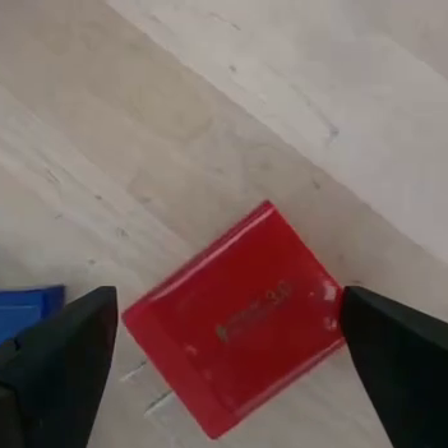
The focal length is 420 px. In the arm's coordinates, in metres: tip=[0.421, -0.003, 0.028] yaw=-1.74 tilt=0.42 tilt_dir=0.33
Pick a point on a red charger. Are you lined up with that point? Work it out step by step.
Red charger: pixel (234, 317)
Going straight down, the gripper lands at: (229, 302)
Error right in the image ~ 0.001 m
Error up in the image ~ -0.003 m
Image right, in the arm's axes = (cos(yaw), sin(yaw)) = (cos(-1.74), sin(-1.74)) = (-0.168, -0.986)
Image up, in the arm's axes = (-sin(yaw), cos(yaw)) = (0.986, -0.168)
Move = error right * image right + error up * image up = 0.001 * (-0.168, -0.986) + (-0.003) * (0.986, -0.168) = (-0.003, 0.000) m
Target = tip + move = (0.421, -0.003) + (-0.003, 0.000) = (0.418, -0.003) m
Distance to move = sqrt((-0.003)**2 + 0.000**2) = 0.003 m
Lined up (within 0.02 m)? 0.003 < 0.02, so yes
